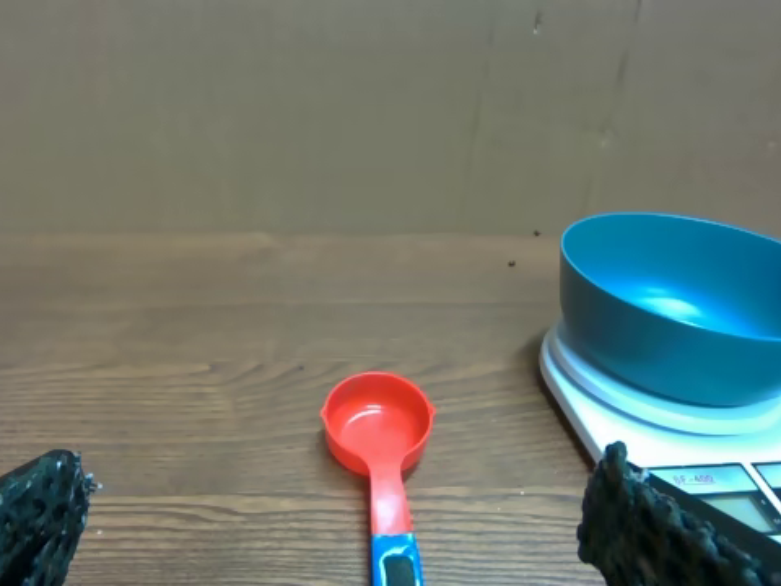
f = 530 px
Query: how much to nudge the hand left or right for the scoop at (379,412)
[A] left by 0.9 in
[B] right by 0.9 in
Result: [B]
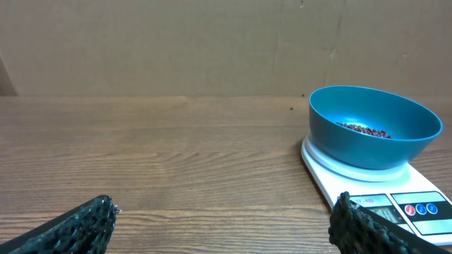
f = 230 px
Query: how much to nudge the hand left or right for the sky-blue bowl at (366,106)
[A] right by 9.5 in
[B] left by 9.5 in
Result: [A]
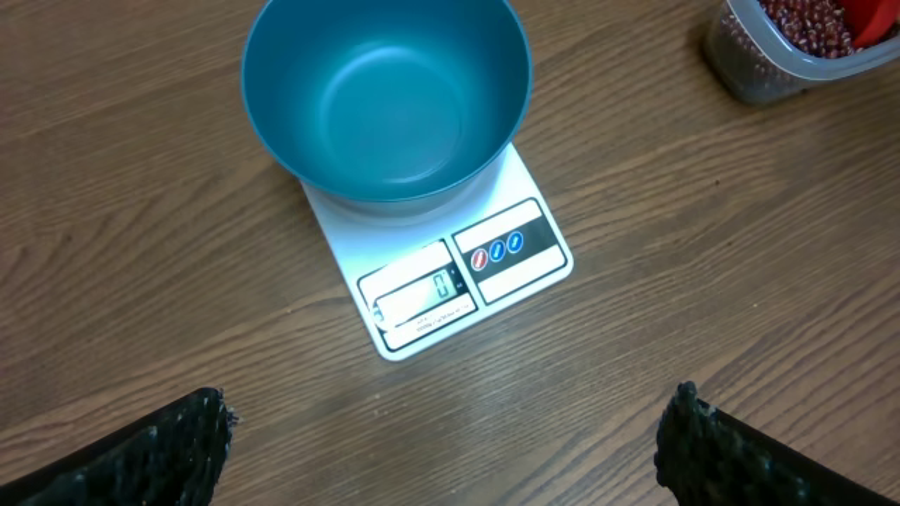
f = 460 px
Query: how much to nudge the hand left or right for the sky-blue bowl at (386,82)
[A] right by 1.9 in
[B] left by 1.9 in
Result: [B]
